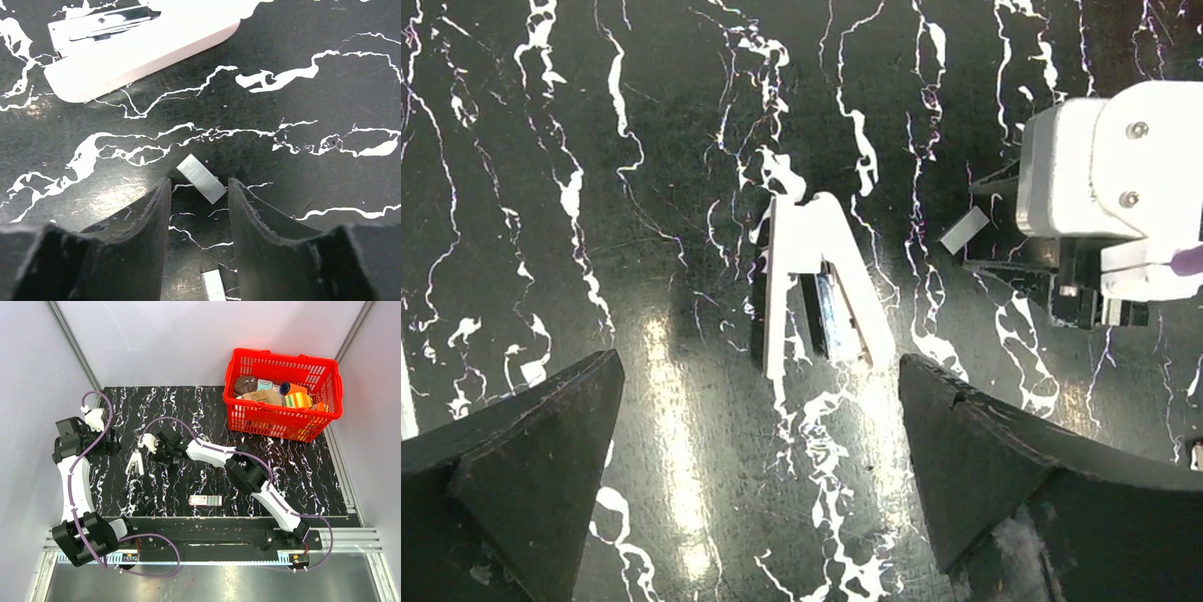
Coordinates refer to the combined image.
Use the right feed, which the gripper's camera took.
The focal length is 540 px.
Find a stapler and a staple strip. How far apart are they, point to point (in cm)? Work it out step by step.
Stapler: at (796, 239), depth ≈ 30.1 cm
Staple strip: at (965, 232), depth ≈ 33.2 cm
Difference across the image ≈ 10.6 cm
Depth difference = 33.2 − 30.1 = 3.1 cm
Total distance = √(difference across the image² + depth difference²) = √(10.6² + 3.1²) = 11.0 cm
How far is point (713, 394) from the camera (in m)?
0.329
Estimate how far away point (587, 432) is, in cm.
12.4
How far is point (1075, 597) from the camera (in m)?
0.069
